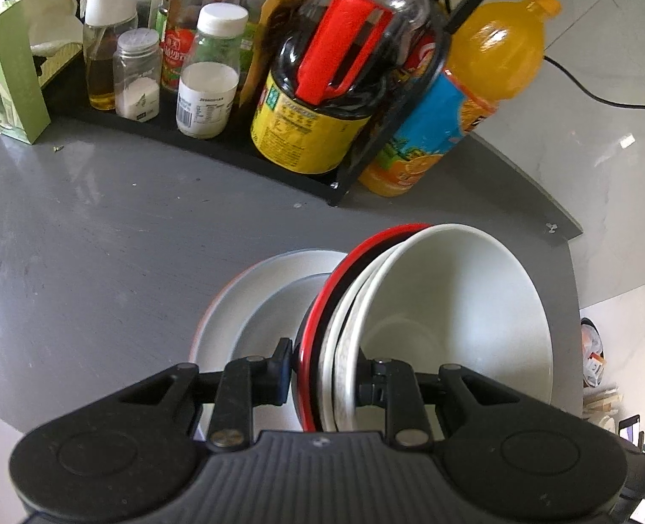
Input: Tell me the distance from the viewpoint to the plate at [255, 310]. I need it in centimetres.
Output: I'd estimate 23.1 centimetres.
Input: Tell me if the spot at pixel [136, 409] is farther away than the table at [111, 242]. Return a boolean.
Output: False
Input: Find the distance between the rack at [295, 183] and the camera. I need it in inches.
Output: Around 12.1 inches.
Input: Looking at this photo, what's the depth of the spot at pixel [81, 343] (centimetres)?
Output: About 18.9 centimetres from the camera.
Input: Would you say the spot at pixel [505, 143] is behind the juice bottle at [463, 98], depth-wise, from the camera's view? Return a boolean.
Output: True
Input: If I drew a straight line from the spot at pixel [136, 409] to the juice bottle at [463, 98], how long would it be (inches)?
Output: Approximately 11.1 inches.
